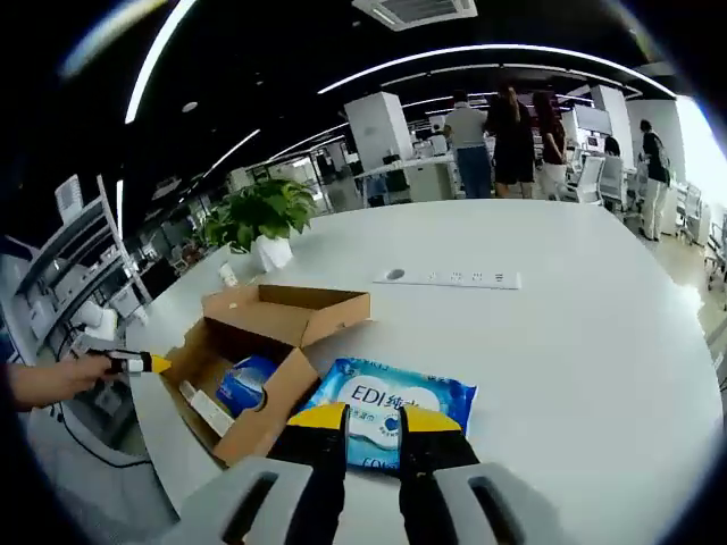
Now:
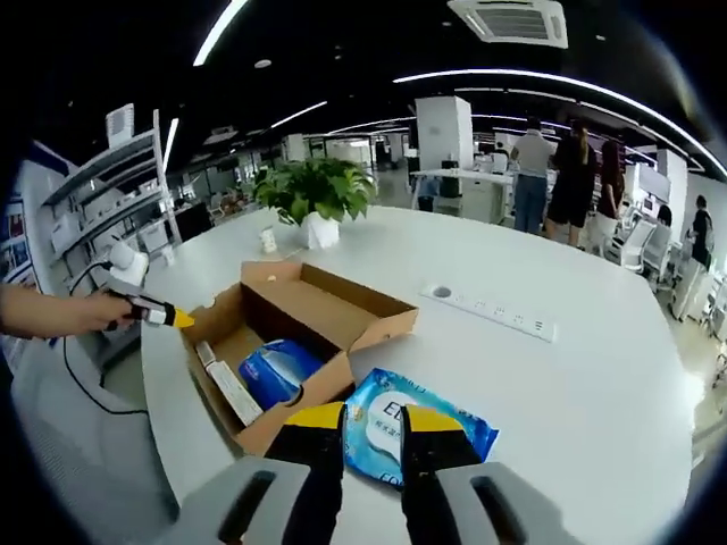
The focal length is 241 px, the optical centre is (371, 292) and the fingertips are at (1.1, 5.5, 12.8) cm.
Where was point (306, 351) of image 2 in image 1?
[269, 360]
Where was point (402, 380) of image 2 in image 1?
[365, 364]
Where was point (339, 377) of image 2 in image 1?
[300, 373]
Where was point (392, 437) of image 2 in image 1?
[364, 421]
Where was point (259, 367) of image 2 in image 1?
[231, 386]
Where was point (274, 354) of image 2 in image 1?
[244, 372]
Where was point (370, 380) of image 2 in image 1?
[335, 371]
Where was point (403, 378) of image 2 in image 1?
[366, 361]
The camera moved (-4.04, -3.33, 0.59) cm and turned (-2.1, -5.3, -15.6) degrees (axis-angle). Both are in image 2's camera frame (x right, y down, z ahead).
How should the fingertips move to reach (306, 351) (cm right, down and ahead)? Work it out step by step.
In image 1: (269, 360)
Lens distortion: small
With the camera's turn undone = (269, 360) rotated by (2.1, 5.3, 15.6) degrees = (282, 323)
Parallax in y = 323 − 351 = -28 px
Pixels from centre = 323 − 292 = 31 px
Depth = (focal length × move down − pixels from centre × move ahead) / parallax = (241 × (-3.33) − 31 × 0.59) / (-28) = (-802.53 − 18.29) / (-28) = -820.82 / (-28) = 29.3 cm
Right of the camera ≈ -8.3 cm
Down from the camera ≈ 7.4 cm
From the fingertips = (right, down, depth) − fingertips = (-8.3, 7.4, 29.3) − (1.1, 5.5, 12.8) = (-9.4, 1.9, 16.5) cm
If I closed now, would that point be between the fingertips? no
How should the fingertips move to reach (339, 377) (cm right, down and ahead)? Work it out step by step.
In image 1: (300, 373)
Lens distortion: small
With the camera's turn undone = (300, 373) rotated by (2.1, 5.3, 15.6) degrees = (307, 343)
Parallax in y = 343 − 377 = -34 px
Pixels from centre = 343 − 292 = 51 px
Depth = (focal length × move down − pixels from centre × move ahead) / parallax = (241 × (-3.33) − 51 × 0.59) / (-34) = (-802.53 − 30.09) / (-34) = -832.62 / (-34) = 24.5 cm
Right of the camera ≈ -3.5 cm
Down from the camera ≈ 9.1 cm
From the fingertips = (right, down, depth) − fingertips = (-3.5, 9.1, 24.5) − (1.1, 5.5, 12.8) = (-4.6, 3.6, 11.7) cm
If I closed now, would that point be between the fingertips? no
